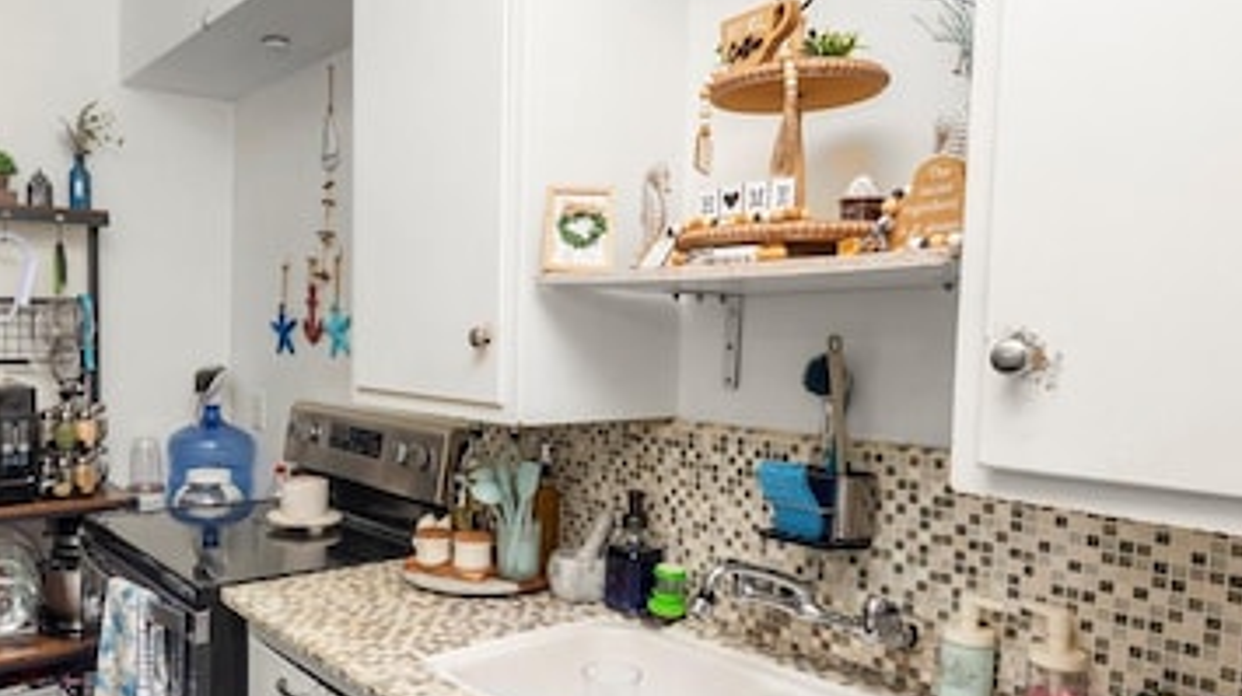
1. Find out if the blue water jug is farther than 2 m from the camera
(1) Yes (2) No
(1)
2. i need the depth for the spot at <1187, 218>
(1) 0.63 m (2) 1.02 m (3) 1.67 m (4) 0.38 m
(2)
3. How far off is the bottle with pump near <1058, 687> from whoever took this picture?
(1) 6.26 m (2) 1.36 m (3) 2.92 m (4) 13.45 m
(2)
